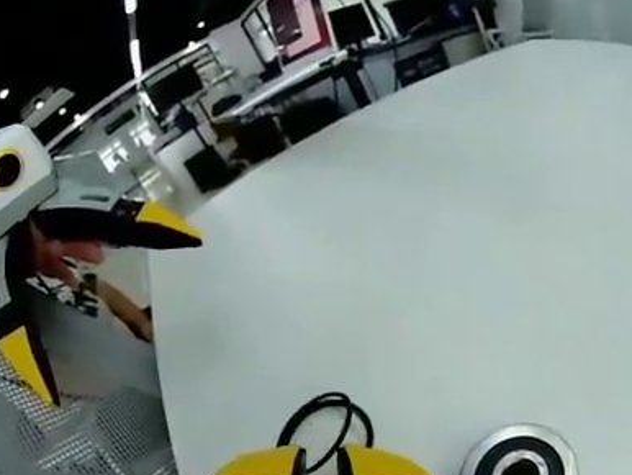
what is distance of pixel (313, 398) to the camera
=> 15.9 cm, roughly.
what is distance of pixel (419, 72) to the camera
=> 189.8 cm, roughly.
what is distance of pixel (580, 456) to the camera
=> 7.9 cm, roughly.
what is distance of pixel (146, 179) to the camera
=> 484.1 cm, roughly.
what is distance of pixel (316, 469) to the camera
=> 12.5 cm, roughly.
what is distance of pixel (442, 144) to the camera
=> 34.7 cm, roughly.
